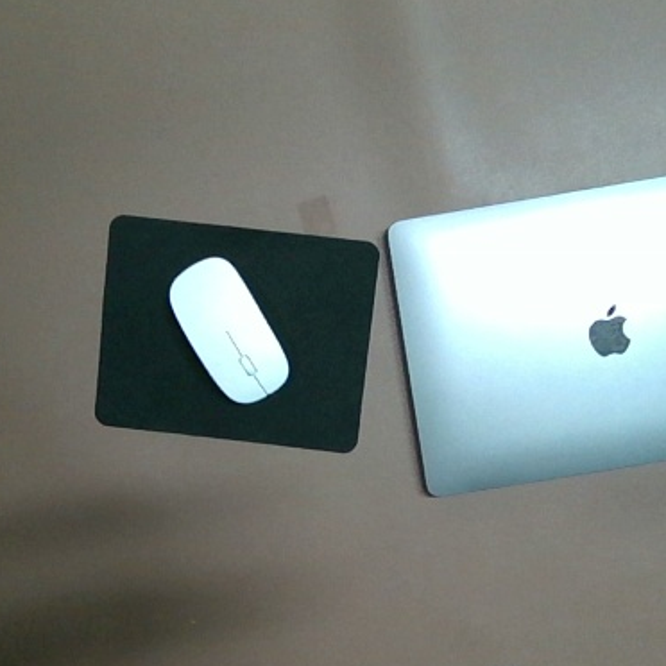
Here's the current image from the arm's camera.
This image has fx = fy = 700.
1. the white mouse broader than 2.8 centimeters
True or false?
True
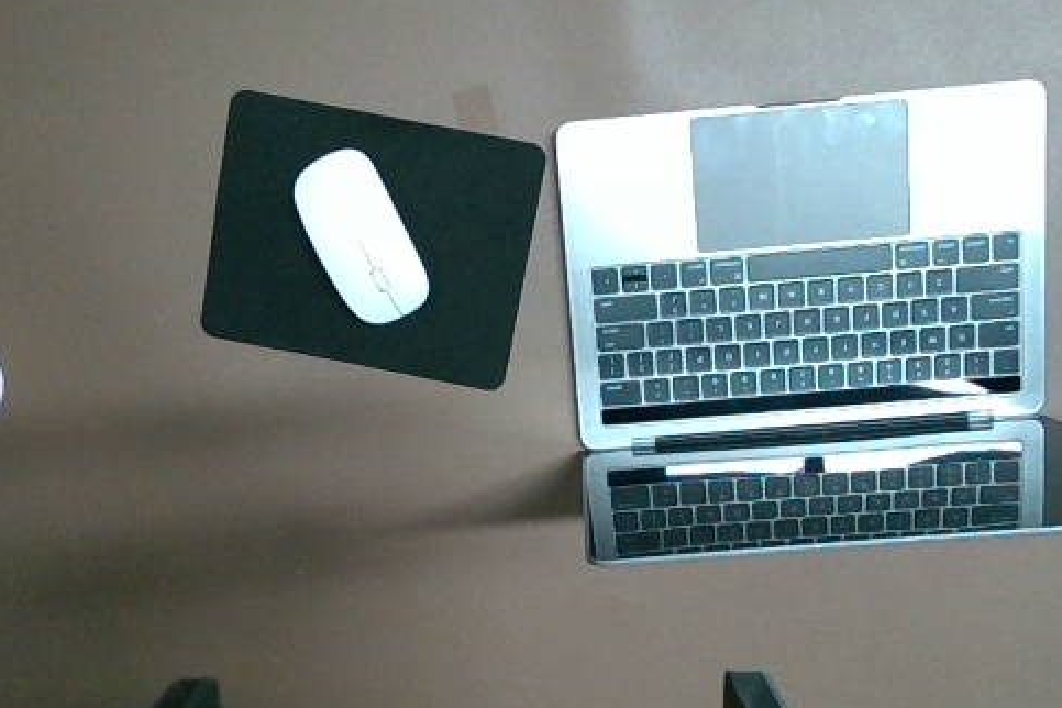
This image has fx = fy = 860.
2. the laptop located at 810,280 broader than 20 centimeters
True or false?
True
